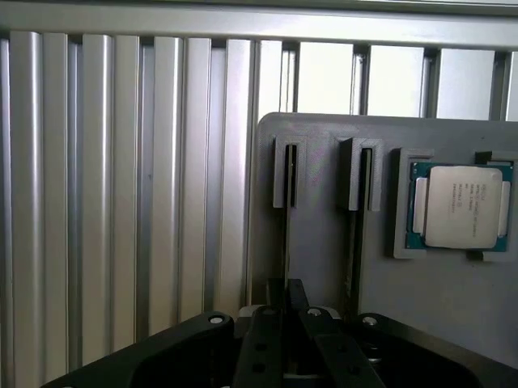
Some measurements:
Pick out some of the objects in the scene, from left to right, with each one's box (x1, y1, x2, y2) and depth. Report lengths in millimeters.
- gray plastic tray: [248, 114, 518, 368], 174 mm
- silver CPU processor: [413, 166, 511, 249], 160 mm

